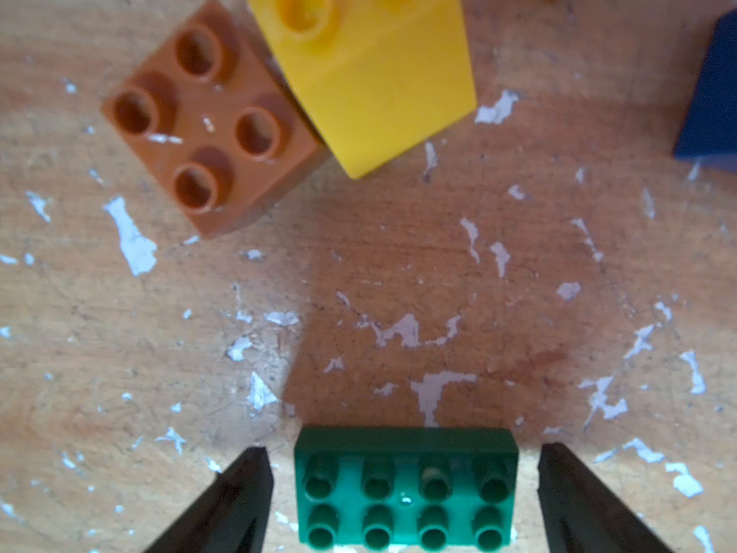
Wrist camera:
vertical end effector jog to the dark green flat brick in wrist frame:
Down: 0.9cm
